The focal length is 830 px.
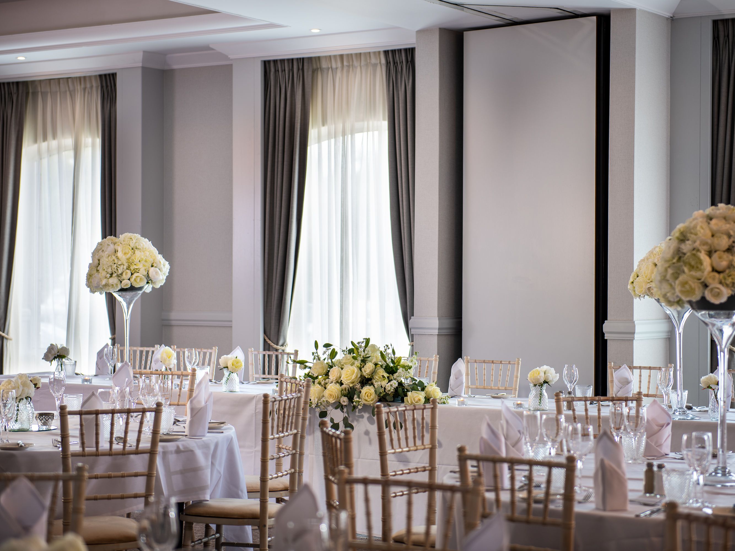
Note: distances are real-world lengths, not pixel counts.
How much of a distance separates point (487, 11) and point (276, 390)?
10.7ft

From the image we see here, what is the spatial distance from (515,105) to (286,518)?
5181mm

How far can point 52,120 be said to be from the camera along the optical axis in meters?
8.97

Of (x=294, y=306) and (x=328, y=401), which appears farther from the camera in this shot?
(x=294, y=306)

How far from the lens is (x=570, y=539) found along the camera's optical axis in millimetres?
2299

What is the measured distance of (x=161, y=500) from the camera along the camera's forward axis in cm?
189

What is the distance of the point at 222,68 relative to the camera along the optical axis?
328 inches

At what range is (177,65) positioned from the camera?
8450 mm

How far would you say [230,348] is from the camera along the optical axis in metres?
8.19

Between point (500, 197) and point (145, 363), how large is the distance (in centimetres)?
348

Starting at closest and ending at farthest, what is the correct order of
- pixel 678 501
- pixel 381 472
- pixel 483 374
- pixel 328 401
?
pixel 678 501 → pixel 381 472 → pixel 328 401 → pixel 483 374

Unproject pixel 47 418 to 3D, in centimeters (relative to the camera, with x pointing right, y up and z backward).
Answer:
(-160, -72, -419)

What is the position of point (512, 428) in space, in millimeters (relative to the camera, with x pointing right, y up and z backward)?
(568, -601, -3244)

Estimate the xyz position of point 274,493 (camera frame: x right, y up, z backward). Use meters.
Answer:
(-0.47, -1.11, -4.24)

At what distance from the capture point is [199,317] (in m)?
8.36

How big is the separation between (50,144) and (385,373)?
19.8 feet

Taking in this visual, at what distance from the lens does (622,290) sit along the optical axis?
6.06 meters

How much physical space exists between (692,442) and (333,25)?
5408mm

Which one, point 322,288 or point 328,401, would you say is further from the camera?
point 322,288

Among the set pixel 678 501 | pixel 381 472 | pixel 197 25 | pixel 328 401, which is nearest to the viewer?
pixel 678 501

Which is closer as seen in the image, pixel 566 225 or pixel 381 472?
pixel 381 472

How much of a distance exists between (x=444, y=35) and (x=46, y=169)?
4.74m

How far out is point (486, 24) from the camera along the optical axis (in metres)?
6.66
